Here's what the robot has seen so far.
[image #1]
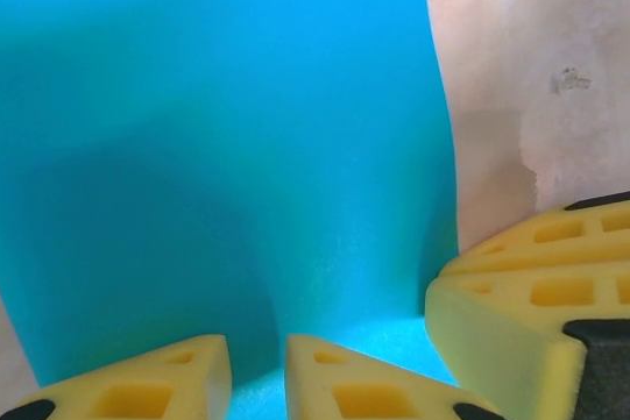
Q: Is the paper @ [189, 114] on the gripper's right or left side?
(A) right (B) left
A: (B)
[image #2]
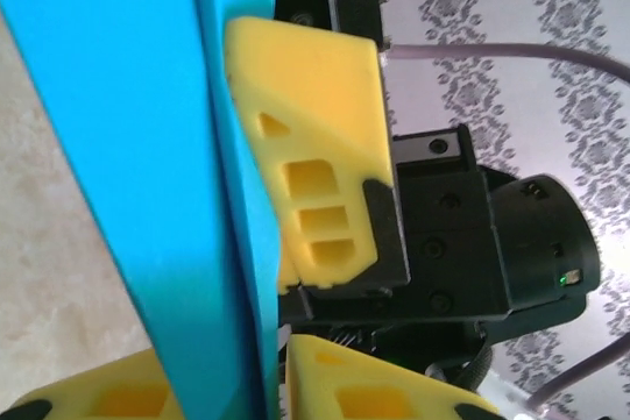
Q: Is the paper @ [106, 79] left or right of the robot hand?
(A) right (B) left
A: (B)
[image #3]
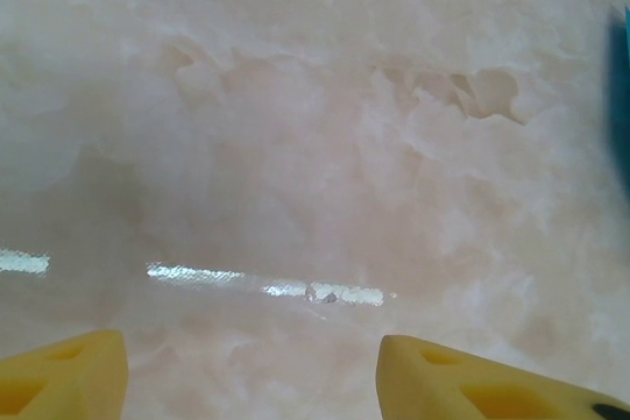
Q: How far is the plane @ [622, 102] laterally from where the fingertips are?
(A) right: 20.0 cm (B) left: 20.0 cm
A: (A)
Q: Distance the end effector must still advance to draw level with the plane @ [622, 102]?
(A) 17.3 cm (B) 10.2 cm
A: (A)
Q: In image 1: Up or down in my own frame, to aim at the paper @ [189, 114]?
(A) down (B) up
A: (B)
